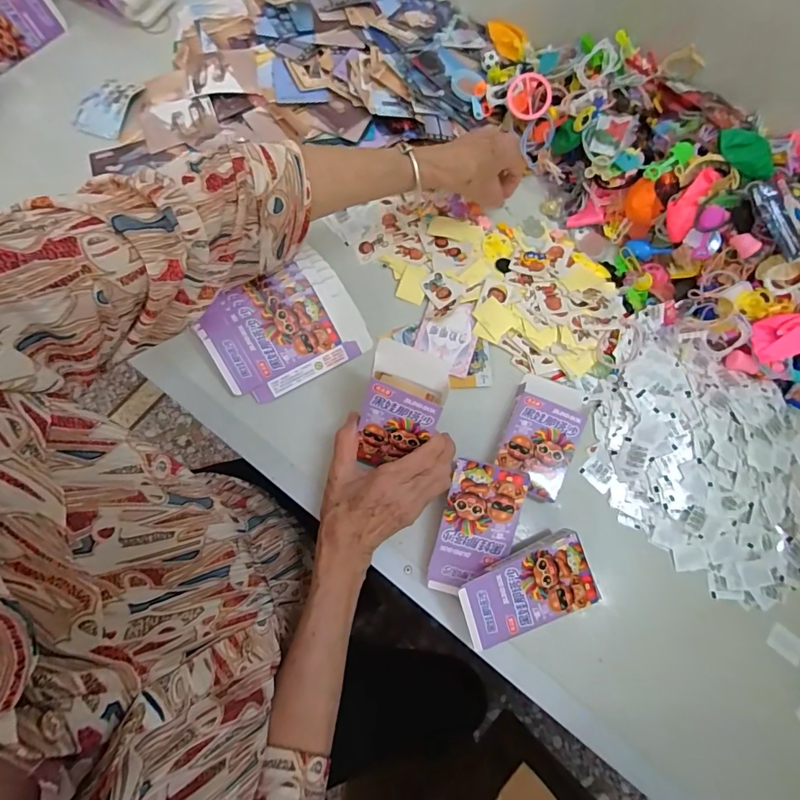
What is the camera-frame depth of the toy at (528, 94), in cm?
50.9
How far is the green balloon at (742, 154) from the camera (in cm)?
43.9
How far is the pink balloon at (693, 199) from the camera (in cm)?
44.8
